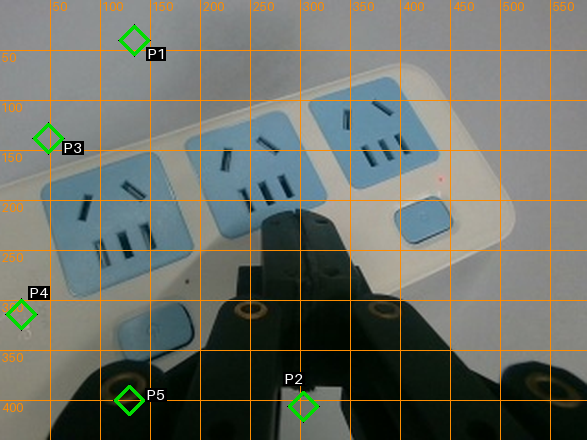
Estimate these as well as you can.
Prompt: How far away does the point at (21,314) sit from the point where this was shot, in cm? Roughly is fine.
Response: 9

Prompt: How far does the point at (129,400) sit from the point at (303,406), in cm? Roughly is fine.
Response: 9

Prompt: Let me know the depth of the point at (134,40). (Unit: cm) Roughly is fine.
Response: 16

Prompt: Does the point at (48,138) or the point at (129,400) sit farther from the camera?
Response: point at (48,138)

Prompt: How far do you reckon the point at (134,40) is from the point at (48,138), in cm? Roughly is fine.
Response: 6

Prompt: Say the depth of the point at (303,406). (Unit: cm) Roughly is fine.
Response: 13

